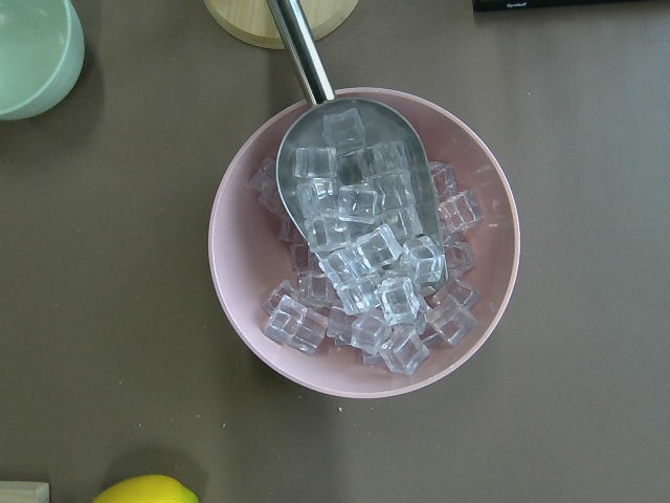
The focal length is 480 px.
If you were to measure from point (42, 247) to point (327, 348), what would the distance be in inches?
10.75

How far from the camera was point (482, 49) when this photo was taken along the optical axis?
0.409 m

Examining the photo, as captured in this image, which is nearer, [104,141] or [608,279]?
[608,279]

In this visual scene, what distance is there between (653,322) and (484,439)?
0.540ft

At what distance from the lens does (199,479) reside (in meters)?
0.404

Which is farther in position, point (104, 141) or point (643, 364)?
point (104, 141)

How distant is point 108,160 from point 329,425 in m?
0.298

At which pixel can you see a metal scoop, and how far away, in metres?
(295, 47), 0.292 metres

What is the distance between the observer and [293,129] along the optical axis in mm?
303

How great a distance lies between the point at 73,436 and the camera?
41.3cm

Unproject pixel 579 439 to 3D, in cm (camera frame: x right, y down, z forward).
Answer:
(19.3, 15.1, 38.4)

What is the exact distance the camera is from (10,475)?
41.5 cm

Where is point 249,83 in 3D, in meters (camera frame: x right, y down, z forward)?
(-0.076, -0.145, 0.422)

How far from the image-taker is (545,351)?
390 mm

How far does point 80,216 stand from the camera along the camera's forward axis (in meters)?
0.425

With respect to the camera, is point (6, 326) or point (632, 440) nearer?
point (632, 440)

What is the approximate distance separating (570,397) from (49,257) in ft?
1.491

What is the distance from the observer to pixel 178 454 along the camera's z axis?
1.333 feet
